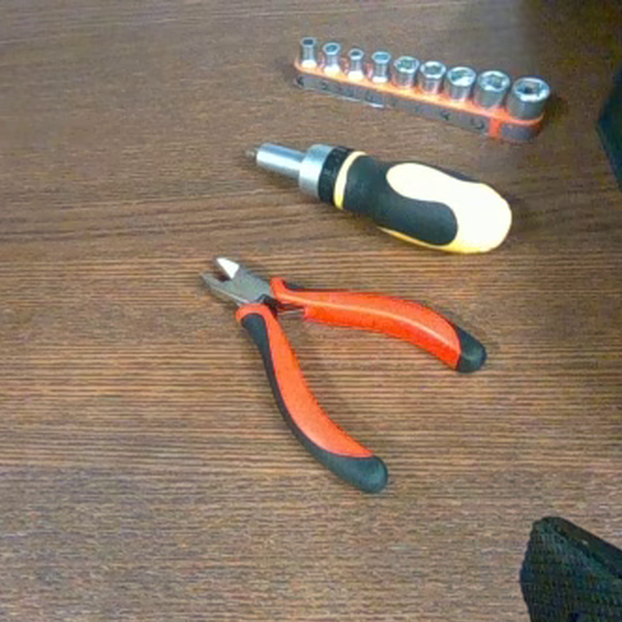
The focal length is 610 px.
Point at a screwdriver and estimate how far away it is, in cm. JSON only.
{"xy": [424, 203], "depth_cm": 22.7}
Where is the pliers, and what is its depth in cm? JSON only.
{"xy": [396, 317], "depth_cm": 22.0}
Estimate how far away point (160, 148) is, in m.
0.301
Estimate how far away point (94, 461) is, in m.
0.217
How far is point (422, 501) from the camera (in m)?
0.196
